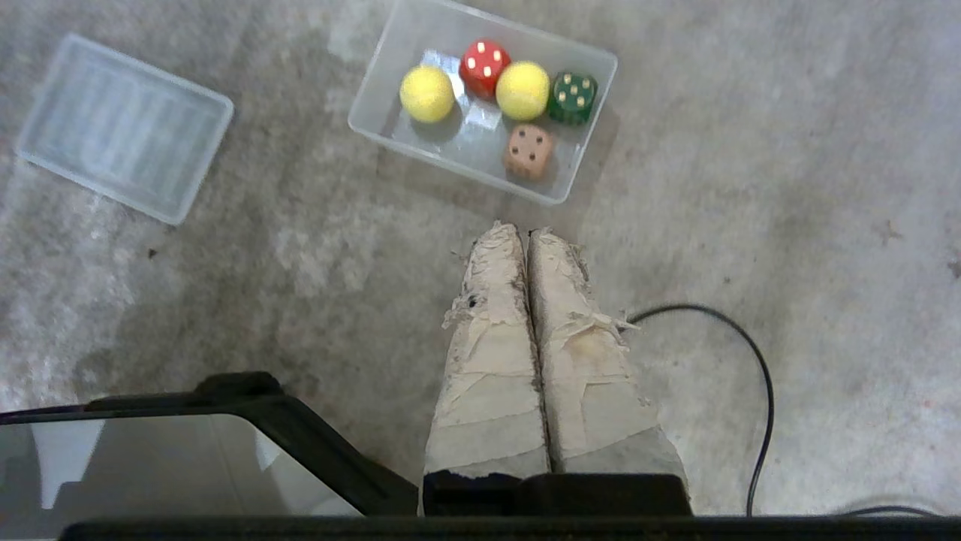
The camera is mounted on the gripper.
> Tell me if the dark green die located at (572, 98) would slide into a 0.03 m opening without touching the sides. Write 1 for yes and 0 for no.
0
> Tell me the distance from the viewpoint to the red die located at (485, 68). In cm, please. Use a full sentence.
The distance between the lens and the red die located at (485, 68) is 56 cm.
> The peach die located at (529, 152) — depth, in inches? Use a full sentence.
From the viewpoint of this photo, the peach die located at (529, 152) is 22 in away.
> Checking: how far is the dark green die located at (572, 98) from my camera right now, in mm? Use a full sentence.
In camera coordinates, the dark green die located at (572, 98) has a depth of 550 mm.
